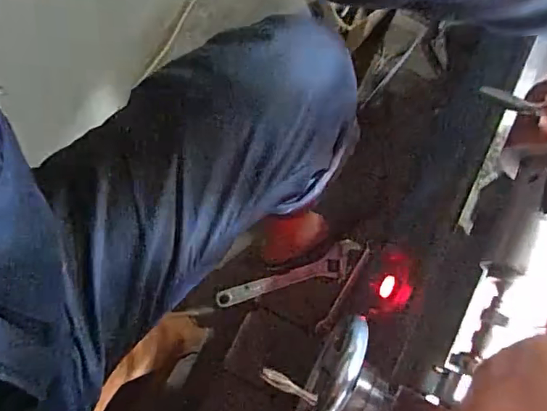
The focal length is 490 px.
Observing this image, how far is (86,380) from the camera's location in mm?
434

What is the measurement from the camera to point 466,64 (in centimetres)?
102.6

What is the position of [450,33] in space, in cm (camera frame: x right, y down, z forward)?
(37.6, -36.7, 104.8)

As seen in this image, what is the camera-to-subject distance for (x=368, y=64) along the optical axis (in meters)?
1.113

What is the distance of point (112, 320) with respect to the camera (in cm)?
46.3

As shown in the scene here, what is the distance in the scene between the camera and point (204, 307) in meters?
1.029

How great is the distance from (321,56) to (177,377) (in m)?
0.763

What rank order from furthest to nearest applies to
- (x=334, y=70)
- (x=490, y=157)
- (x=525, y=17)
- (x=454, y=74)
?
1. (x=454, y=74)
2. (x=490, y=157)
3. (x=334, y=70)
4. (x=525, y=17)

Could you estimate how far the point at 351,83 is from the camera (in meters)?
0.468

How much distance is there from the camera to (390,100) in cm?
107.7

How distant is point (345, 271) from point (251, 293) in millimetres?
186

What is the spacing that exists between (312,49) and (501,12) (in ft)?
0.695

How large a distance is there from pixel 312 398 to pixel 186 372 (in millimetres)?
615

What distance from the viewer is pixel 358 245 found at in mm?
959

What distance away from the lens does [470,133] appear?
3.290 ft

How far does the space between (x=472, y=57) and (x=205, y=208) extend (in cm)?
79.7

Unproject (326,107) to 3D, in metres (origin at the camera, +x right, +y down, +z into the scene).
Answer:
(0.050, -0.093, 0.464)

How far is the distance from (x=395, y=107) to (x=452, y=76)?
129 millimetres

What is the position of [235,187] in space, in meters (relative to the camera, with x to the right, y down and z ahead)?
(-0.036, -0.017, 0.468)

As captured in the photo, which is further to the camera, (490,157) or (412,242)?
(412,242)

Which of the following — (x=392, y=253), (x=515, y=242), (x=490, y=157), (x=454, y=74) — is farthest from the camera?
(x=454, y=74)

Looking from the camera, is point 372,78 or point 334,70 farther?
point 372,78
